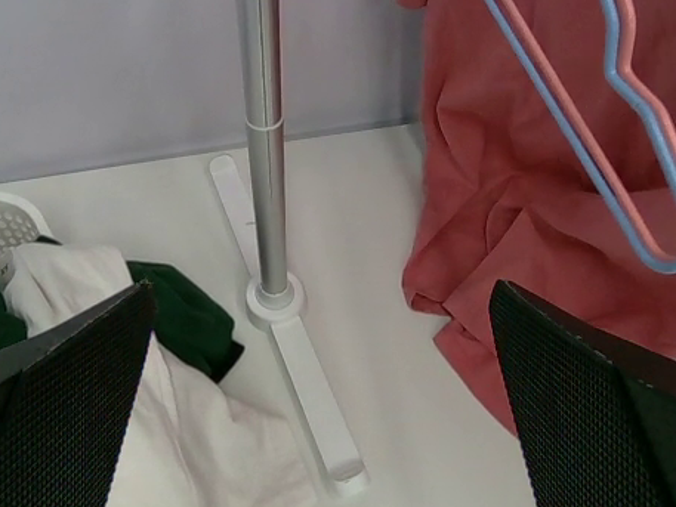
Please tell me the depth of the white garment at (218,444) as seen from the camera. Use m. 0.459 m
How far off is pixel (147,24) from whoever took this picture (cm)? 52.5 cm
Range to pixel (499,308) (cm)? 14.9 cm
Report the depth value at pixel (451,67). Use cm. 57.1 cm
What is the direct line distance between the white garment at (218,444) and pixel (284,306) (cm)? 13.4 cm
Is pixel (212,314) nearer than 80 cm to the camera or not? Yes
